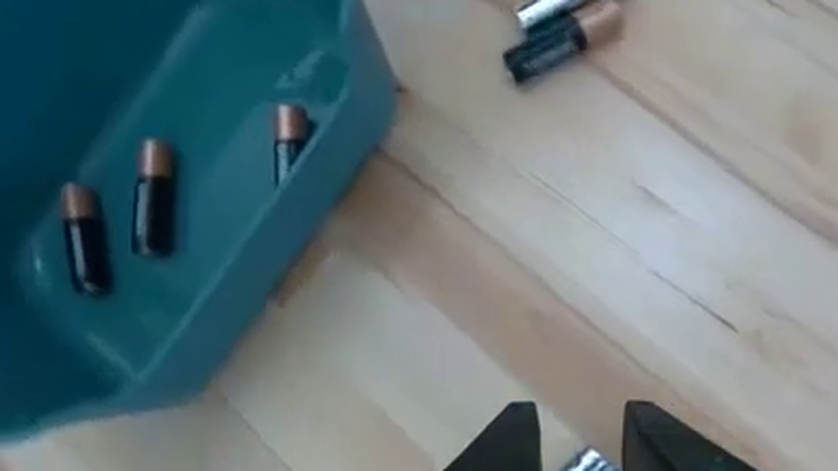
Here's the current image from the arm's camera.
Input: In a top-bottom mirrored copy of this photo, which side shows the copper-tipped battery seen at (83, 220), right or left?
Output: Left
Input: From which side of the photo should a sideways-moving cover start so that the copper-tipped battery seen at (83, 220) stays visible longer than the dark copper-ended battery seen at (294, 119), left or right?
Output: Right
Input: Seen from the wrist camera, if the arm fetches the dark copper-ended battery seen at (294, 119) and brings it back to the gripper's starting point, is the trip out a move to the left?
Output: Yes
